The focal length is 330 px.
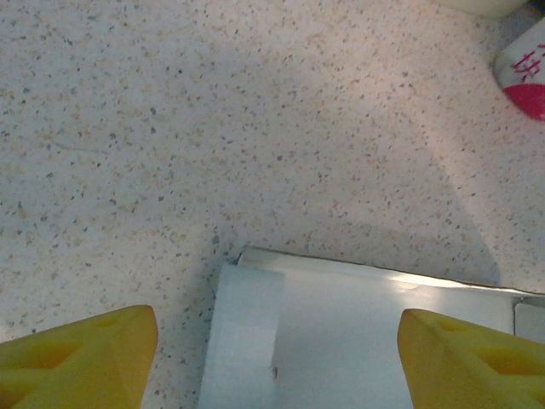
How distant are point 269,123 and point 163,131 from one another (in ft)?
0.209

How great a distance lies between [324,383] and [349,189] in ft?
0.386

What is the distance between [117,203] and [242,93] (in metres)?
0.099

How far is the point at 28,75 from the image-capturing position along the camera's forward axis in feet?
0.605

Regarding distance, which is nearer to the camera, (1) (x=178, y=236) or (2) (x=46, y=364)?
(2) (x=46, y=364)

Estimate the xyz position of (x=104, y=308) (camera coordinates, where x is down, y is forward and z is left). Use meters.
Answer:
(0.056, 0.177, 0.090)

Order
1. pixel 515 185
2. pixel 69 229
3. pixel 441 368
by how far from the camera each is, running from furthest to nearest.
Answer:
pixel 515 185, pixel 69 229, pixel 441 368

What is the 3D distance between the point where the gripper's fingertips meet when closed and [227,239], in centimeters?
10.5

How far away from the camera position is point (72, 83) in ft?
0.617

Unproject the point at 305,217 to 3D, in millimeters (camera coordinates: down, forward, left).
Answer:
(8, 204, -20)

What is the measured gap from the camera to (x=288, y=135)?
208mm

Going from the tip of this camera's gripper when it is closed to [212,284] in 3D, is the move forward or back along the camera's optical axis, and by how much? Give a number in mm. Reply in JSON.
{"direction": "forward", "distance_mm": 96}

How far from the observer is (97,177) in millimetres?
184

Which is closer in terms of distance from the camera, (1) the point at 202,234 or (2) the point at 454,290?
(1) the point at 202,234

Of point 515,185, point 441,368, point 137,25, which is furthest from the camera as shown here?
point 515,185

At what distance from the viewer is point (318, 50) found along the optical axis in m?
0.220

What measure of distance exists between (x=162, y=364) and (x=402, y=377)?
5.64 inches

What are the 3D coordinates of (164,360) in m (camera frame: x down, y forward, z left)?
(0.085, 0.179, 0.059)

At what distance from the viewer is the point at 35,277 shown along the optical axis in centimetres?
17.3

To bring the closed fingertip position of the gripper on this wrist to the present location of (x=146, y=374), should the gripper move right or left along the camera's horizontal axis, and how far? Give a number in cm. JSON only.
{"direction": "left", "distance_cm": 3.5}

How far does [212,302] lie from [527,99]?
254 mm

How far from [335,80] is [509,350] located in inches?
7.41

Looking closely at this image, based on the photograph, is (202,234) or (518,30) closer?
(202,234)

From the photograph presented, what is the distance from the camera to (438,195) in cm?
22.3

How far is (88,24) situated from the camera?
0.194 meters

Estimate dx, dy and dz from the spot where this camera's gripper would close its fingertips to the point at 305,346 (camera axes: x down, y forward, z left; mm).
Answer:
(49, 101, -18)

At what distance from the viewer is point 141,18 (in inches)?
7.88
